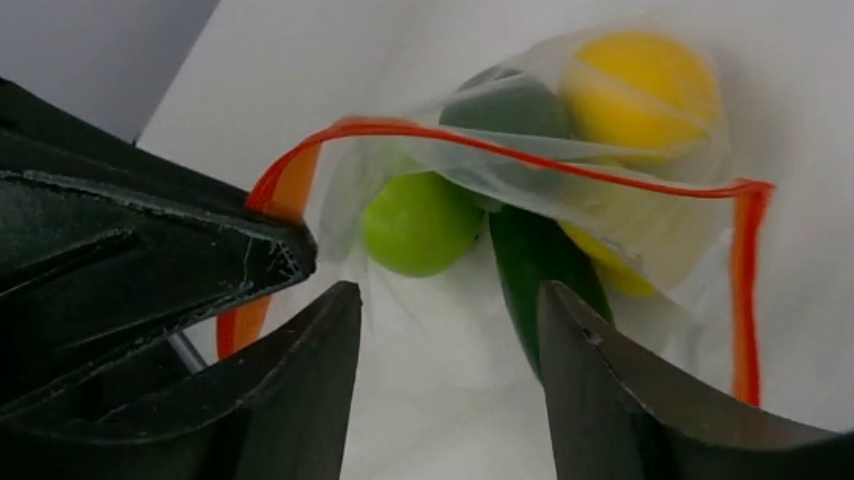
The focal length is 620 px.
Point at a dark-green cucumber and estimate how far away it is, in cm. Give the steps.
Location: (535, 252)
Edge pixels: (505, 299), (592, 264)
Size in pixels = √((592 − 505)² + (299 − 264)²) = 94 px
Physical size ≈ 4.8 cm
Distance = focal length × physical size / size in pixels = 620 × 4.8 / 94 = 31.7 cm
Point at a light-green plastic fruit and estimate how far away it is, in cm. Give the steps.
Location: (420, 224)
Edge pixels: (379, 192), (458, 256)
Size in pixels = √((458 − 379)² + (256 − 192)²) = 102 px
Physical size ≈ 5.8 cm
Distance = focal length × physical size / size in pixels = 620 × 5.8 / 102 = 35.3 cm
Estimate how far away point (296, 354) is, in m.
0.10
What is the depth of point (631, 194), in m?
0.30
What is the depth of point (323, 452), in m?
0.11
